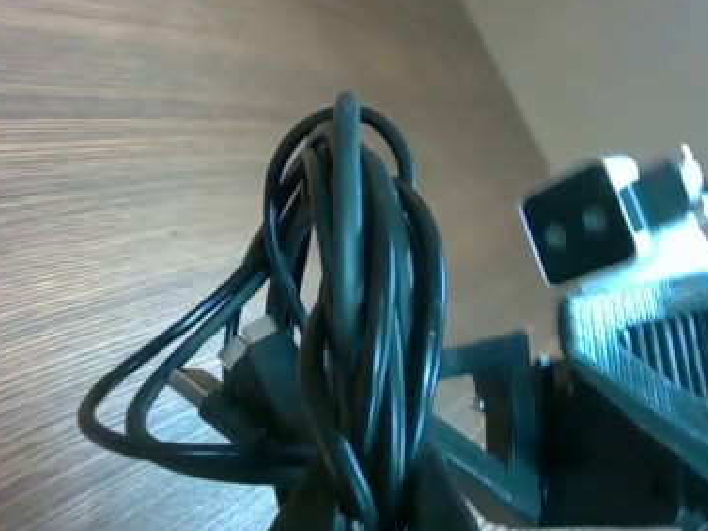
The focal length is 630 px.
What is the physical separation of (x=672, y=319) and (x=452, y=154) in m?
0.52

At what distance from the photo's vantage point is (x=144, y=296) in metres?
0.31

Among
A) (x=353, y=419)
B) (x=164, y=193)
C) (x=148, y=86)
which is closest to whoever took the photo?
(x=353, y=419)

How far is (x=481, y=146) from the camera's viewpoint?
732mm

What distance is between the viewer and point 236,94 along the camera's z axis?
430mm

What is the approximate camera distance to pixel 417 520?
0.07 metres

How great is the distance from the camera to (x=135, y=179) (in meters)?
0.34

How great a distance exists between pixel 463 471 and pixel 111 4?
33.5cm

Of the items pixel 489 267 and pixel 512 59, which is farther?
pixel 512 59

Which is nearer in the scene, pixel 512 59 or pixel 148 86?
pixel 148 86

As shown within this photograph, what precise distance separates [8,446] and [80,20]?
0.23 m

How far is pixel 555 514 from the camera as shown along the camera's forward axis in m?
0.21

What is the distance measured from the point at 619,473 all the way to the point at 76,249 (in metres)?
0.24

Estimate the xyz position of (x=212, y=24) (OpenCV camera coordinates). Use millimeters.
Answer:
(-99, -169, 442)

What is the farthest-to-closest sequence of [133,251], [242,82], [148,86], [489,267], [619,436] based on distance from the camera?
[489,267] > [242,82] > [148,86] > [133,251] > [619,436]

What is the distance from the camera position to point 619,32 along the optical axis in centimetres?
80.7

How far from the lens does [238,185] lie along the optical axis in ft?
1.29

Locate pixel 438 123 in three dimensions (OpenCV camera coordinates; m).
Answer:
(0.090, -0.151, 0.664)

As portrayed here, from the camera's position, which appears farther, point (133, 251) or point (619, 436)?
point (133, 251)

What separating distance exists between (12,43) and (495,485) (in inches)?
11.89

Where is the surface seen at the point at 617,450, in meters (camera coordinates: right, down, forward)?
(0.084, 0.059, 0.197)

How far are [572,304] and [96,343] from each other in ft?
0.72

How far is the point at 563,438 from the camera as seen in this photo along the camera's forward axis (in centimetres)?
21.6
